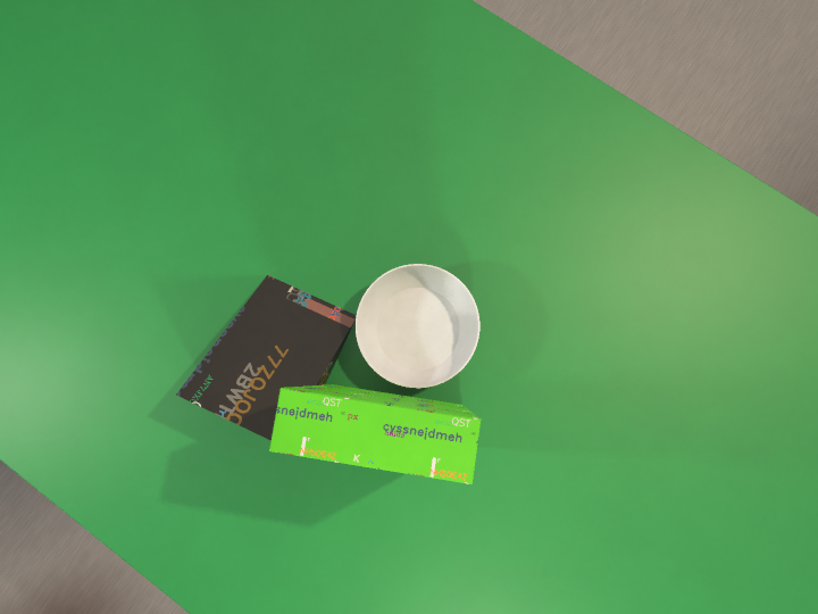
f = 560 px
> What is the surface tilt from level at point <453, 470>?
0°
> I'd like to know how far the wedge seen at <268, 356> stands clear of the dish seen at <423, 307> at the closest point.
0.7 in
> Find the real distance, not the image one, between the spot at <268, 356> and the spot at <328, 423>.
7.8 in
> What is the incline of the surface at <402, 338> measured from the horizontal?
0°
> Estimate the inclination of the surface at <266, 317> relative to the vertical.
60°
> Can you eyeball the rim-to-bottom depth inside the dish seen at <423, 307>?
1.5 in
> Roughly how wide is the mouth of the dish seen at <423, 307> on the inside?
4.7 in
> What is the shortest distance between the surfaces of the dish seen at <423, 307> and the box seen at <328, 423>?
0.4 in
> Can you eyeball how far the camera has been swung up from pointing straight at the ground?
8°
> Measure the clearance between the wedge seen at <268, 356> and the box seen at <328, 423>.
0.3 in
